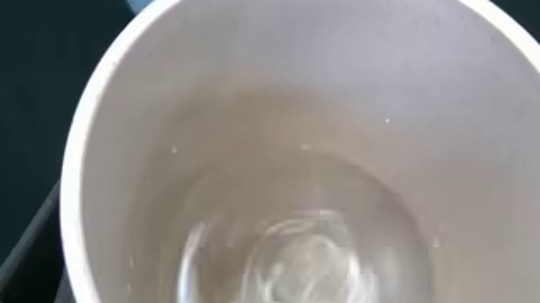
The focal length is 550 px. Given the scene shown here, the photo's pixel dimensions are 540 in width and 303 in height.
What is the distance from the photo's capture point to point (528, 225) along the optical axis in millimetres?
88

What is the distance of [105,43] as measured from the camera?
267 millimetres

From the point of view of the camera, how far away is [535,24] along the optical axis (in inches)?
11.53

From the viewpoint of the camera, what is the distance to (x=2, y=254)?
0.210 meters

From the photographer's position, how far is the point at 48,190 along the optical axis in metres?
0.225

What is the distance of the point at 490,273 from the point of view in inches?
3.85

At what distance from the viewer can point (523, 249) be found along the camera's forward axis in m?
0.089
